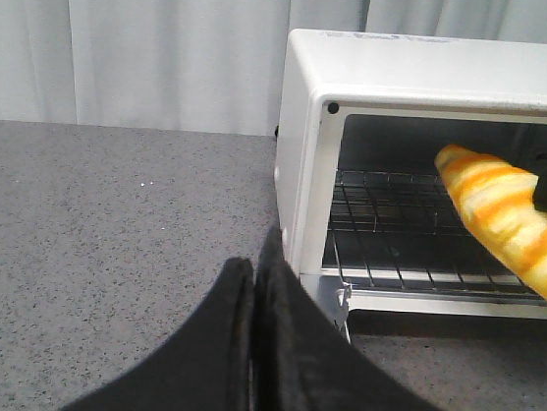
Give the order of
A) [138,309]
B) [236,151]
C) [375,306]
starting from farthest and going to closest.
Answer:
[236,151] → [138,309] → [375,306]

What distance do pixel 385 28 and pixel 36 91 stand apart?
1.723 feet

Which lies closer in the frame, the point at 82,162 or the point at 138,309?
the point at 138,309

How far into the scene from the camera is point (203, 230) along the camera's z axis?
1.732 ft

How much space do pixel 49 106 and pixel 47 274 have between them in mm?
381

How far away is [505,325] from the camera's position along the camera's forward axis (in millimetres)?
436

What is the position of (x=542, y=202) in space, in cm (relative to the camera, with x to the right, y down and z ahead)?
(18.4, -0.3, 33.6)

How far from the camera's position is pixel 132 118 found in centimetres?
74.7

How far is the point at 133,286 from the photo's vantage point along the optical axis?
0.44 m

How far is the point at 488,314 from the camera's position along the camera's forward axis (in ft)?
1.30

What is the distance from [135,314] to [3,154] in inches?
14.62

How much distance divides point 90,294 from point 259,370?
372 millimetres

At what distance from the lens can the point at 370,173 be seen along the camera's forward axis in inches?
22.09

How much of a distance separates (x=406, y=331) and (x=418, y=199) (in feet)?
0.59

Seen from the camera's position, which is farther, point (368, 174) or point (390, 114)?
point (368, 174)

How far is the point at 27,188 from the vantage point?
57.3 cm

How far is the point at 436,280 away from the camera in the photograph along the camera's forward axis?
419 millimetres

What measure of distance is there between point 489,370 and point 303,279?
160 mm

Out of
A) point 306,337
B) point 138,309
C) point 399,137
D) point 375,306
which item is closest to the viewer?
point 306,337

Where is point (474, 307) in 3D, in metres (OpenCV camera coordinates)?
(0.162, 0.082, 0.399)

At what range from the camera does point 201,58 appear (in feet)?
2.32

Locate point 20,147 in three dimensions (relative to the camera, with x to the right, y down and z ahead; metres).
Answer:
(-0.351, -0.080, 0.662)
